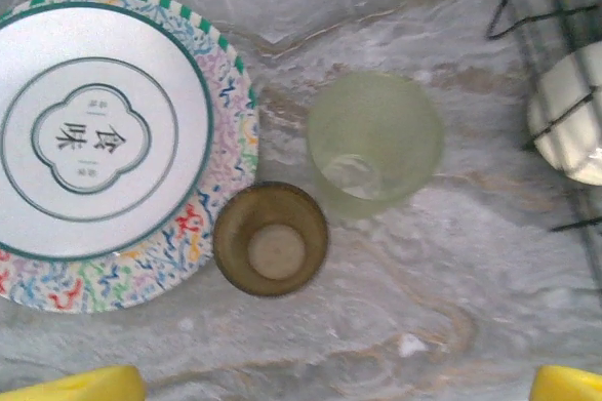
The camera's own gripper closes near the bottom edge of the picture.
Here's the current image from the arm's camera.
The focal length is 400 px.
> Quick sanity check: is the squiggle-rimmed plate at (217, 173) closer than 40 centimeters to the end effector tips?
yes
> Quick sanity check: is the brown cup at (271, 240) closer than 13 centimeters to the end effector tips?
no
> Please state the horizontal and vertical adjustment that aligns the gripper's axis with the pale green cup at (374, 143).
right 2.2 centimeters, then up 2.2 centimeters
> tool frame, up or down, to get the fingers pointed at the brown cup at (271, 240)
down
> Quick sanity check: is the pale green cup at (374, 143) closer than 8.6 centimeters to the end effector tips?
no
